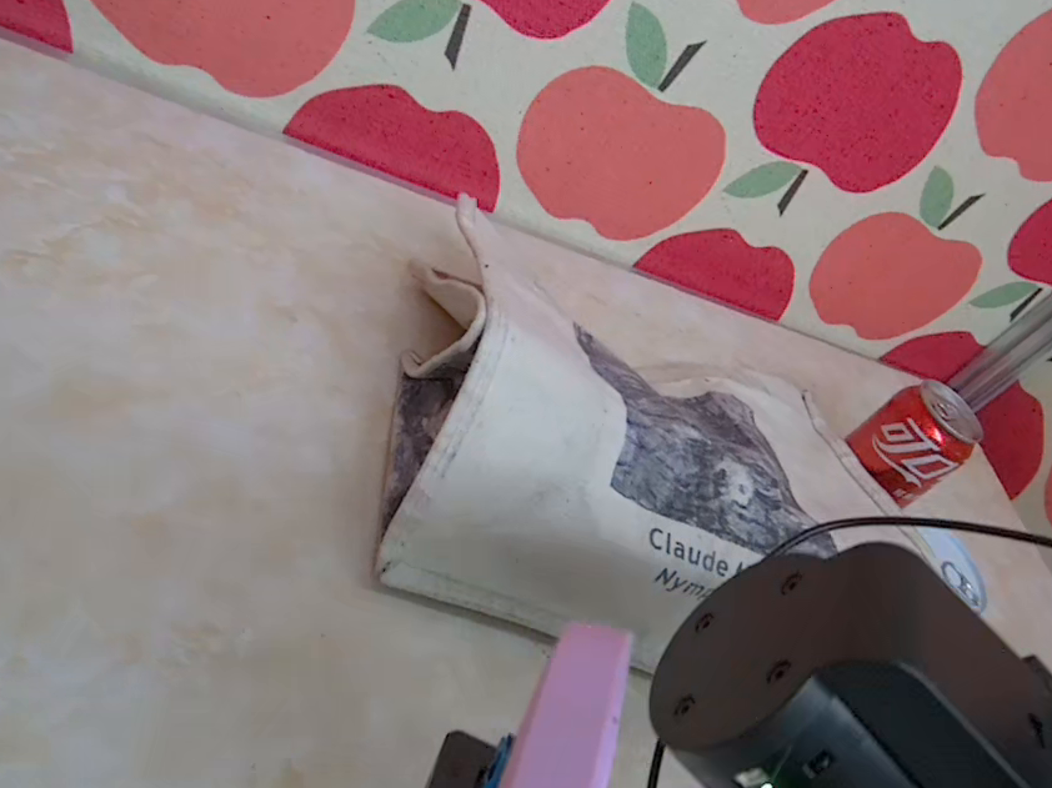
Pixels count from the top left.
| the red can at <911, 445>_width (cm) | 8 |
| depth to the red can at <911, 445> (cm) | 60 |
